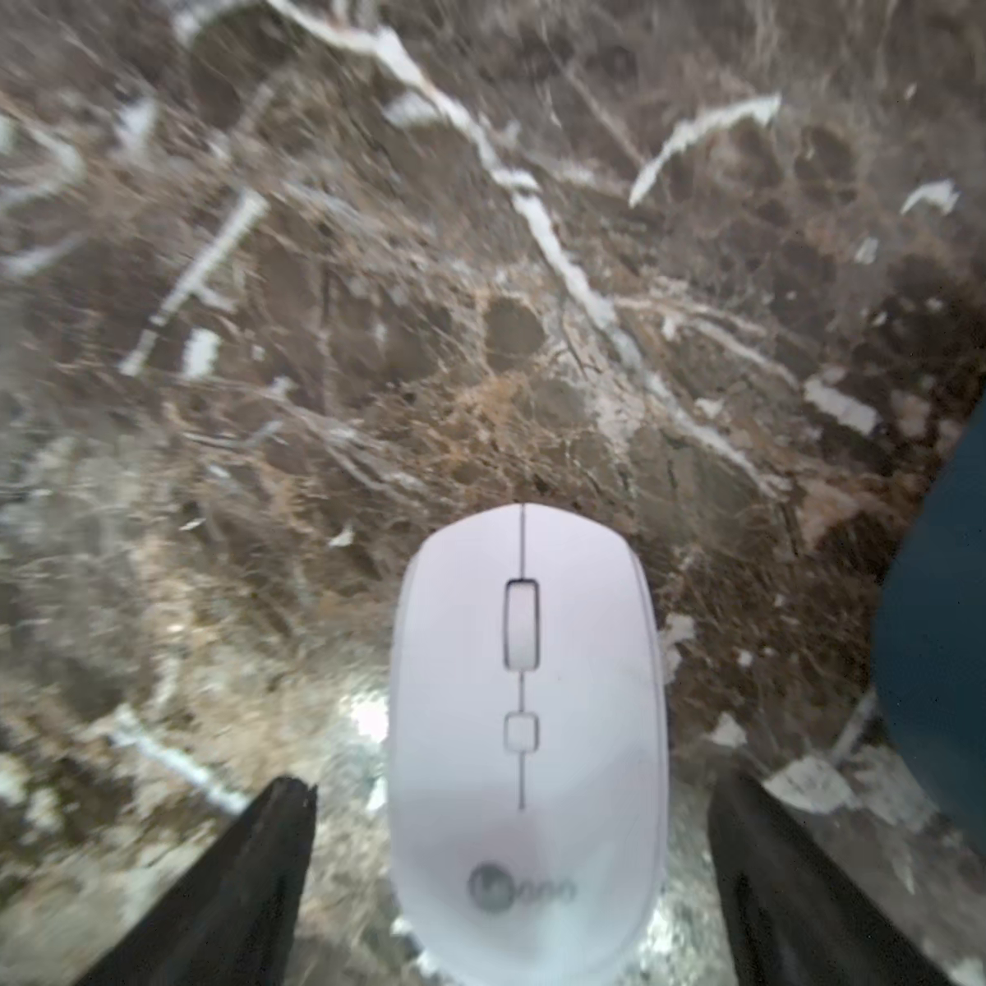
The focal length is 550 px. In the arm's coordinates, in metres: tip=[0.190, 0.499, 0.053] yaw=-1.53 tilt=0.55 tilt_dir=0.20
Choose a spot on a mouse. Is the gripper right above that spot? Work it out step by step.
Mouse: at (526, 682)
Spot straight below the gripper: (510, 787)
Error right in the image ≈ 0.003 m
Error up in the image ≈ 0.018 m
Image right, in the arm's axes = (cos(yaw), sin(yaw)) = (cos(-1.53), sin(-1.53)) = (0.041, -0.999)
Image up, in the arm's axes = (-sin(yaw), cos(yaw)) = (0.999, 0.041)
Move = error right × image right + error up × image up = 0.003 × (0.041, -0.999) + 0.018 × (0.999, 0.041) = (0.018, -0.002) m
Target = tip + move = (0.190, 0.499) + (0.018, -0.002) = (0.208, 0.497) m
Distance to move = √(0.018² + (-0.002)²) = 0.018 m
Lined up (within 0.02 m)? 0.018 < 0.02, so yes
